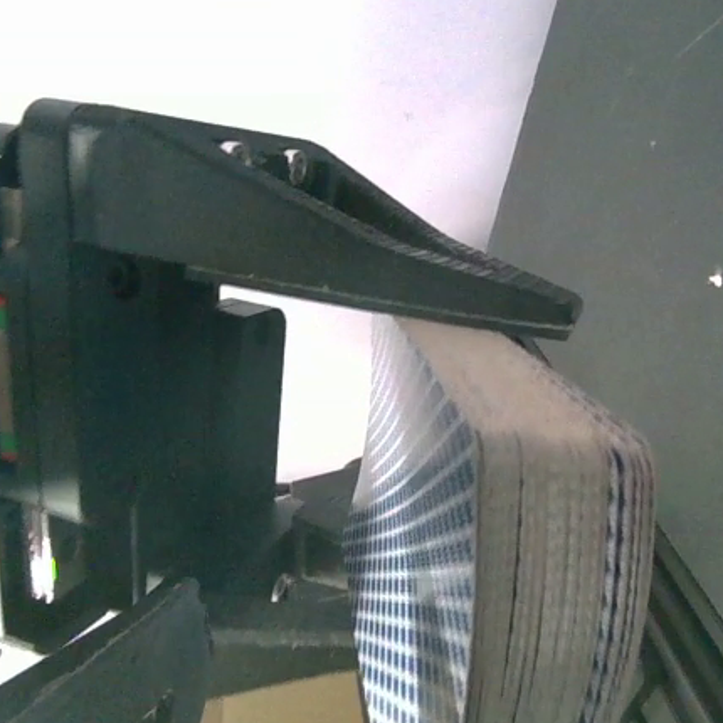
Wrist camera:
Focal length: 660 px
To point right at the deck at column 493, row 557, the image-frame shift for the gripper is up.
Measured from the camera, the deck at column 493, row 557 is 0.070 m away.
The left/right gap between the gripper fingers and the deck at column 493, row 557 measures 0.002 m to the right.
